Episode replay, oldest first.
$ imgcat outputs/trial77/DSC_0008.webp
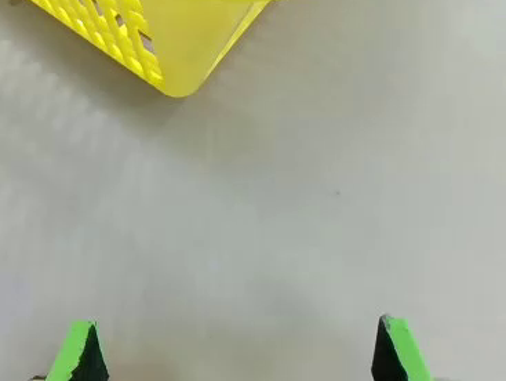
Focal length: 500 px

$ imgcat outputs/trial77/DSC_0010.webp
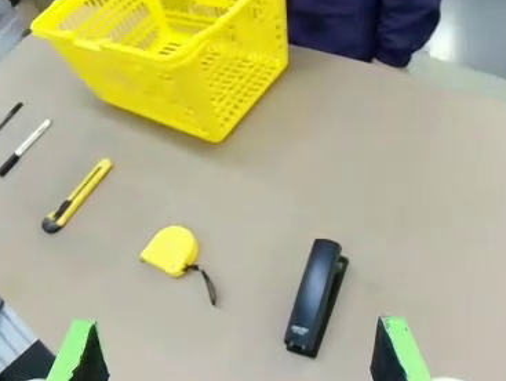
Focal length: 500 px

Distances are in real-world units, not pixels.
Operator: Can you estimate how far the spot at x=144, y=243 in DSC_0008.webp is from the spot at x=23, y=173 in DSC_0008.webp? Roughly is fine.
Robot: 74 mm
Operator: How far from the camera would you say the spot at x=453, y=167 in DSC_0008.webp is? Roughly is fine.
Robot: 285 mm
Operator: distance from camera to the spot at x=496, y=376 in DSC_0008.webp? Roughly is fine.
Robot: 270 mm
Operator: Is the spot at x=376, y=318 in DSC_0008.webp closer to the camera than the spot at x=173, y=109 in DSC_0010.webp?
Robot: yep
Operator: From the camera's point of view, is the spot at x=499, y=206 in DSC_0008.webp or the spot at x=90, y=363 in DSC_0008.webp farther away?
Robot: the spot at x=499, y=206 in DSC_0008.webp
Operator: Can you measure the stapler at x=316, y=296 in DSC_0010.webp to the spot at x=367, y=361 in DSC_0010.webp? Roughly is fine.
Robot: 86 mm
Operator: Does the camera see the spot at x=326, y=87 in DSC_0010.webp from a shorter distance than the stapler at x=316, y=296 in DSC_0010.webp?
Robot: nope
